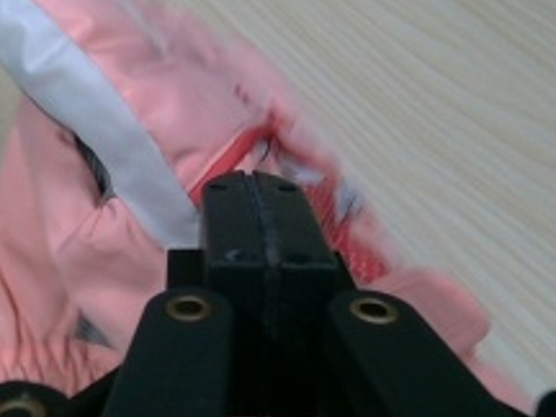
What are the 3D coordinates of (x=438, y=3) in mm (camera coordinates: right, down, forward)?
(88, -114, 319)

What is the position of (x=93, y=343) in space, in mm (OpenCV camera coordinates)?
(-65, 48, 192)

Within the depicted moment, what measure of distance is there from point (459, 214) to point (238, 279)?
20.0 centimetres

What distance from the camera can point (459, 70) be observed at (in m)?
0.300

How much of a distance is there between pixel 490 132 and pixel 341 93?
0.073 metres

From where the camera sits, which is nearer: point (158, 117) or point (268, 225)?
point (268, 225)

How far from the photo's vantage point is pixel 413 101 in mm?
286

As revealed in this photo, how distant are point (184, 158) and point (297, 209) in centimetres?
5.9

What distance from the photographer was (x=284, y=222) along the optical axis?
96 mm

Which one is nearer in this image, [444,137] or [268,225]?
[268,225]

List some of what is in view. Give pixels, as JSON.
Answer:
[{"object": "glove", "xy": [60, 253]}]

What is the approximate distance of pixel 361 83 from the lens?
28.6 cm

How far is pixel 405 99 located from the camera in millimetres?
286

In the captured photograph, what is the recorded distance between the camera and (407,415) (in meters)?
0.057

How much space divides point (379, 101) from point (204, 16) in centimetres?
10.0

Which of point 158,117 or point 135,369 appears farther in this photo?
point 158,117

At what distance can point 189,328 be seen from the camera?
0.224 feet

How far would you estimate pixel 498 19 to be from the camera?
320mm
